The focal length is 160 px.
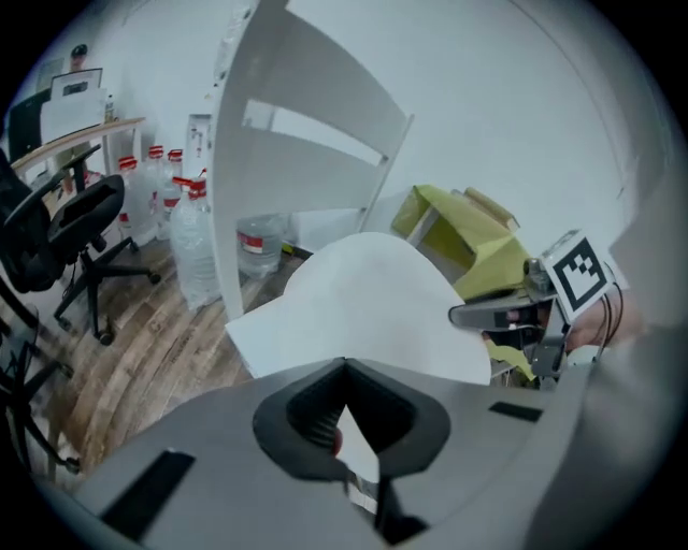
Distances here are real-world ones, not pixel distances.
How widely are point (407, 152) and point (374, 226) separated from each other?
441mm

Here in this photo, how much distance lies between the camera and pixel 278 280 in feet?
3.160

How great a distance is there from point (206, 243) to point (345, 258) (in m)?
0.542

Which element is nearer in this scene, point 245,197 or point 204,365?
point 245,197

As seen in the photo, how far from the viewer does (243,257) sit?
0.822m

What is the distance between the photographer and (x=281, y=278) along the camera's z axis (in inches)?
38.52

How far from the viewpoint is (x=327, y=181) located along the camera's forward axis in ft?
0.794

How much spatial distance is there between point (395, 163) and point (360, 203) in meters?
0.553

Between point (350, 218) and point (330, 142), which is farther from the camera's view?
point (350, 218)

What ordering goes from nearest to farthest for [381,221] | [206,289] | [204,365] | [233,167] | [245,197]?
[233,167]
[245,197]
[204,365]
[206,289]
[381,221]

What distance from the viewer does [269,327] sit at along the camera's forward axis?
28.5 centimetres

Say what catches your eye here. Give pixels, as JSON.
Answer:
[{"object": "cushion", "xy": [360, 306]}]

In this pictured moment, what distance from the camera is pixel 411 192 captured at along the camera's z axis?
2.471ft

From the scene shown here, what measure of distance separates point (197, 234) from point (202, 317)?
15.49 inches

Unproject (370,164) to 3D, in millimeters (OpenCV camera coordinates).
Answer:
(55, -225, 290)

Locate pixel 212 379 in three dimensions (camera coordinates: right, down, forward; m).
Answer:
(-0.506, 0.406, 0.461)

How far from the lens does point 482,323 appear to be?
0.502 feet

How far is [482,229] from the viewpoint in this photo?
0.980 feet
